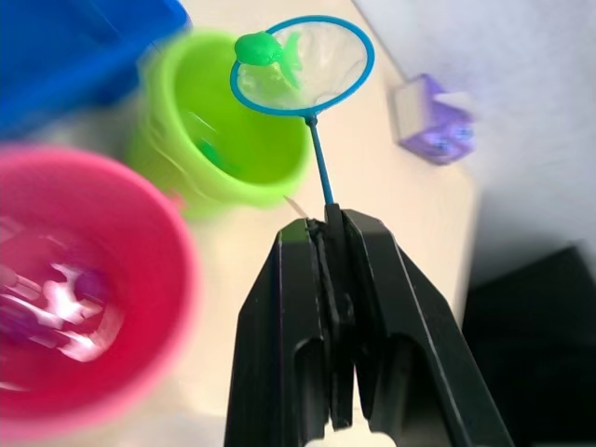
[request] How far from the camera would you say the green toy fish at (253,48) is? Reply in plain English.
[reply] Along the camera's viewing axis, the green toy fish at (253,48) is 18.6 cm out.
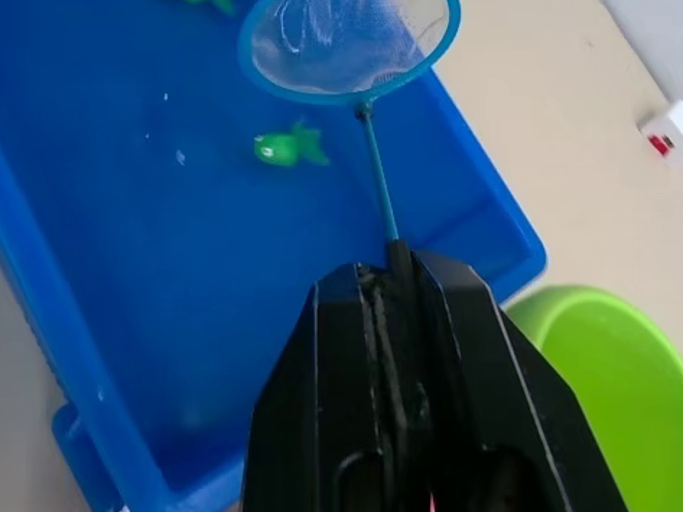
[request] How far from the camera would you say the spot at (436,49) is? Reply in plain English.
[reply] Along the camera's viewing axis, the spot at (436,49) is 19.8 cm out.
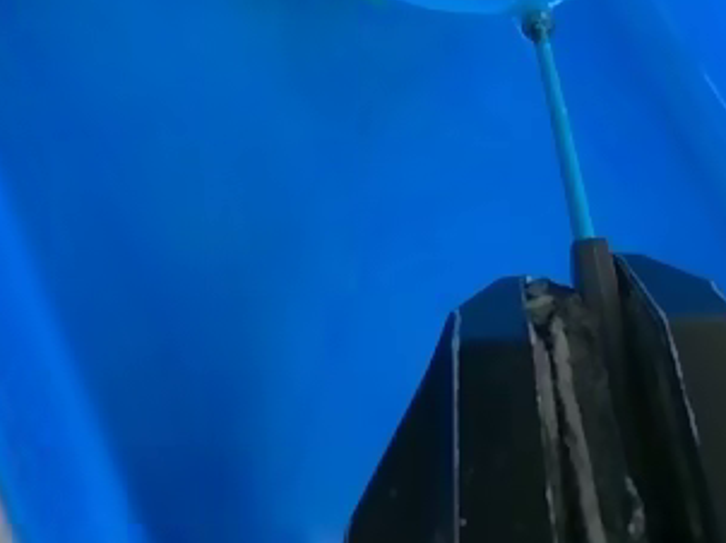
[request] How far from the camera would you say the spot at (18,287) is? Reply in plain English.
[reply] Along the camera's viewing axis, the spot at (18,287) is 10.8 cm out.
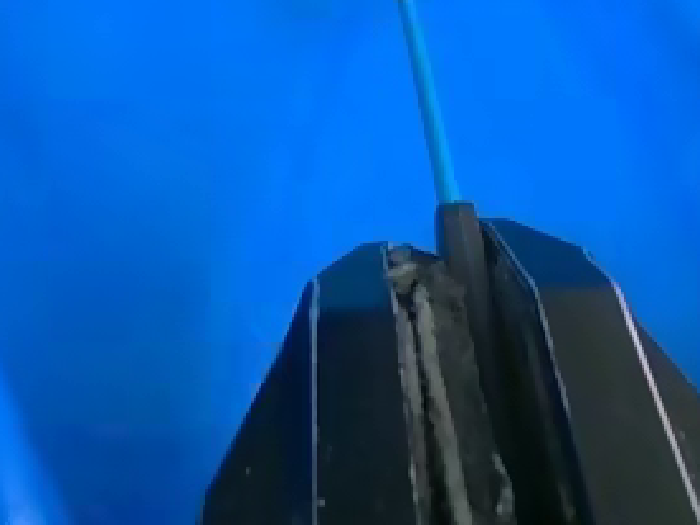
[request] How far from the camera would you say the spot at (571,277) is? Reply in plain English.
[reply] Along the camera's viewing axis, the spot at (571,277) is 7.5 cm out.
